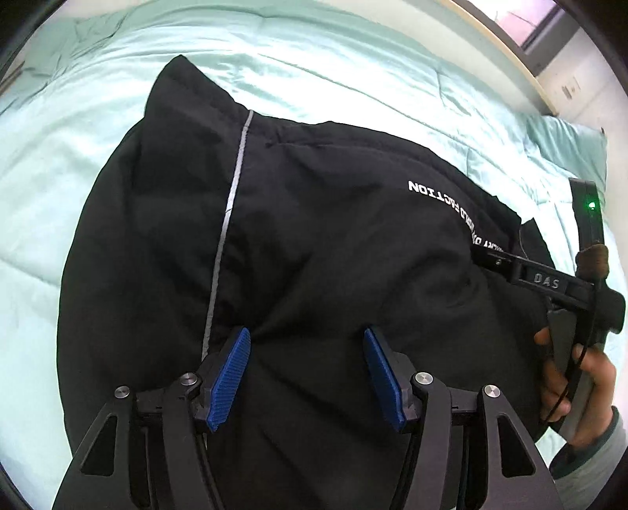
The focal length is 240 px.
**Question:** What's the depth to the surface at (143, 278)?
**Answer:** 10.0 cm from the camera.

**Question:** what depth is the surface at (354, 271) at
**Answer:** Roughly 11.8 cm.

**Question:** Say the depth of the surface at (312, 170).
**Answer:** Estimated at 13.0 cm.

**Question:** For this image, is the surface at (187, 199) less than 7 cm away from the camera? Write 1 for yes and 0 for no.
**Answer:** 0

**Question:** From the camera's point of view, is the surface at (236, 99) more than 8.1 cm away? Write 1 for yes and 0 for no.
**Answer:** 1

